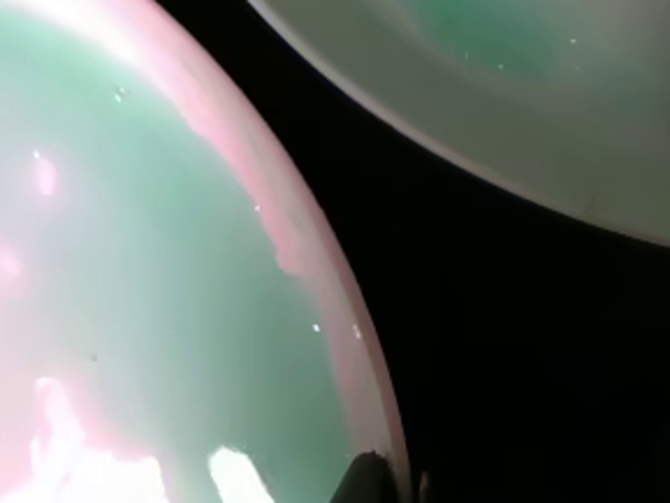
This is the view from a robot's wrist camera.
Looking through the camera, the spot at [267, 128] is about 10.2 centimeters away.
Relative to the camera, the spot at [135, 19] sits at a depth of 10.1 centimeters.
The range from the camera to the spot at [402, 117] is 8.6 centimeters.
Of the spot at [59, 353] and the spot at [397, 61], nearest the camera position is the spot at [397, 61].
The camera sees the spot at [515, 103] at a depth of 9.2 centimeters.
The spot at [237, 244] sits 10.5 centimeters from the camera.
